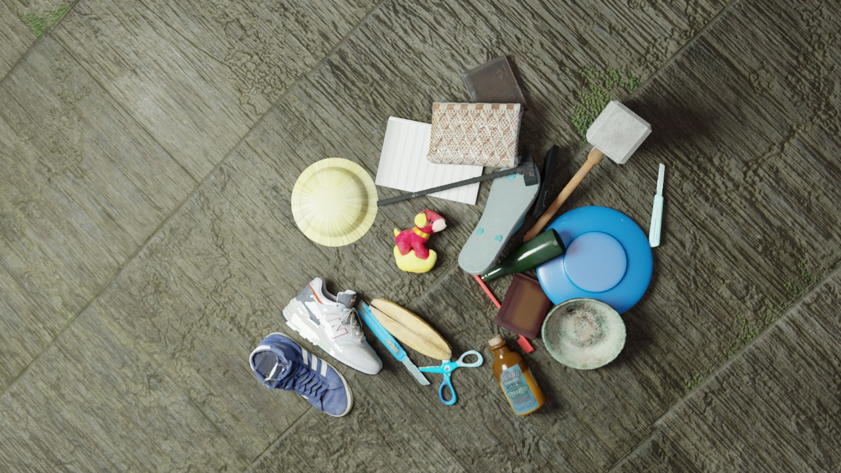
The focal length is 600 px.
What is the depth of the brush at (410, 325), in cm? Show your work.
Opposite edges: (370, 300), (449, 359)
Real span parallel to the image plane: about 19.9 cm
Apparent span = sqrt((449 - 370)^2 + (359 - 300)^2) = 99 px
Depth = focal length * real span / apparent span = 600 * 19.9 / 99 = 120.6 cm
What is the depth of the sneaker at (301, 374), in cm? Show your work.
Opposite edges: (256, 347), (351, 409)
Real span parallel to the image plane: about 22.9 cm
Apparent span = sqrt((351 - 256)^2 + (409 - 347)^2) = 113 px
Depth = focal length * real span / apparent span = 600 * 22.9 / 113 = 121.6 cm
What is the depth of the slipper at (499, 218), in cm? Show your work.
Opposite edges: (520, 174), (474, 275)
Real span parallel to the image plane: about 21.5 cm
Apparent span = sqrt((520 - 474)^2 + (275 - 174)^2) = 111 px
Depth = focal length * real span / apparent span = 600 * 21.5 / 111 = 116.2 cm
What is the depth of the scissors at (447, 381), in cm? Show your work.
Opposite edges: (438, 389), (483, 358)
Real span parallel to the image plane: about 11.2 cm
Apparent span = sqrt((483 - 438)^2 + (389 - 358)^2) = 55 px
Depth = focal length * real span / apparent span = 600 * 11.2 / 55 = 122.2 cm
